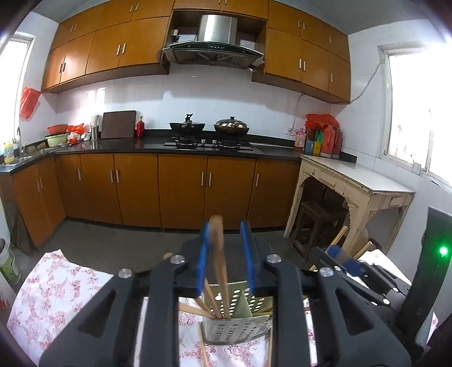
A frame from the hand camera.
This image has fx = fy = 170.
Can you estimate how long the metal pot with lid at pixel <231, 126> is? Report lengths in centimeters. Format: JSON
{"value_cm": 28.9}
